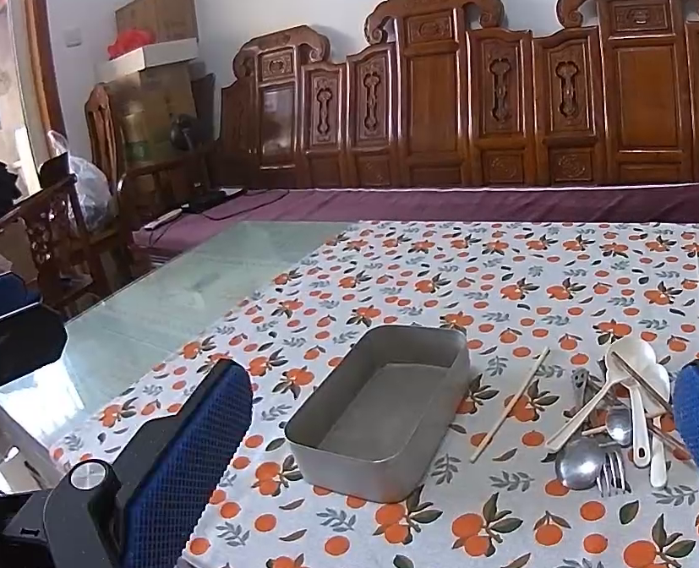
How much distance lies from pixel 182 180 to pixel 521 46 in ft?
4.782

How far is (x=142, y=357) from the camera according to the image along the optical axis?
30.54 inches

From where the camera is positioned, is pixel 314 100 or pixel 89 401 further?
pixel 314 100

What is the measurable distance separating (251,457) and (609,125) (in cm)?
136.7

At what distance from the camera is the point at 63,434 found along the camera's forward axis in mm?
610

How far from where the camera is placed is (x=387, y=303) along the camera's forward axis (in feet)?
2.564

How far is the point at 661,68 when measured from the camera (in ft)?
4.003

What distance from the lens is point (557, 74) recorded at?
1.412 m

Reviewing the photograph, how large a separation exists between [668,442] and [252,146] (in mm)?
2087

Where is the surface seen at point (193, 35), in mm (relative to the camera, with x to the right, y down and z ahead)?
(-814, -1162, 2268)

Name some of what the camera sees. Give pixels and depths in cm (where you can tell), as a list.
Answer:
- single pale chopstick (510, 407): 50.2 cm
- carved wooden sofa (551, 126): 145.8 cm
- bare glass tabletop (196, 303)
- empty grey metal tray (382, 424): 52.7 cm

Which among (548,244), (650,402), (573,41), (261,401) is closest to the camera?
(650,402)

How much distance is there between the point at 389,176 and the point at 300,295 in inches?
41.96

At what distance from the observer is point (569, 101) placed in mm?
1410

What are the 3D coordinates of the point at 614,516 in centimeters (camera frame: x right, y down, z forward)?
(19.8, 19.3, 34.6)

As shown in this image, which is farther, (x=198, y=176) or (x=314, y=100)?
(x=198, y=176)

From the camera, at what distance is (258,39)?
2043mm

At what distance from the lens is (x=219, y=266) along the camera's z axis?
1.081 m
